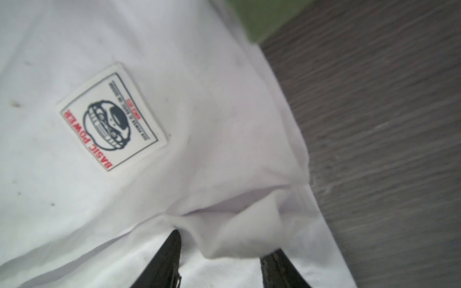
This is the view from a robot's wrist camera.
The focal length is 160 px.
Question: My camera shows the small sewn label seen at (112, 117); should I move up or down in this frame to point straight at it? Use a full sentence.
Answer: Pointing the TCP at the small sewn label seen at (112, 117) means moving it in the image up.

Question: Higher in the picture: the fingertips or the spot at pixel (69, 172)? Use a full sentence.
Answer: The spot at pixel (69, 172) is higher in the picture.

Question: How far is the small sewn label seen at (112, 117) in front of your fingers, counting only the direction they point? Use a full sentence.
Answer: Looking down the gripper's axis, the fingertips are behind the small sewn label seen at (112, 117) by 0.013m.

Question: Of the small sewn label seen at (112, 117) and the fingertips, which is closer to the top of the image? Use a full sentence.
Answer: The small sewn label seen at (112, 117) is closer to the top edge than the fingertips.

